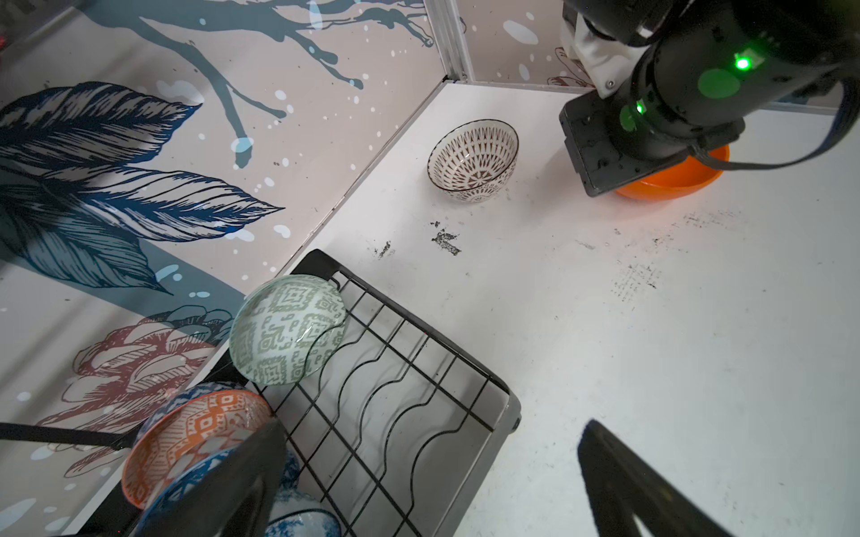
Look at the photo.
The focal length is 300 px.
Question: What's the planar correction from the current tool axis to the white lattice bowl at <473, 157>?
Answer: Go 6.8 cm to the right and 2.0 cm up.

Question: Would the gripper have to move left or right to meet the dish rack at <398, 422>?
Answer: Left!

Question: Forward gap along the tool axis between gripper tips and the dish rack at <398, 422>?
Answer: 14.0 cm from the fingertips.

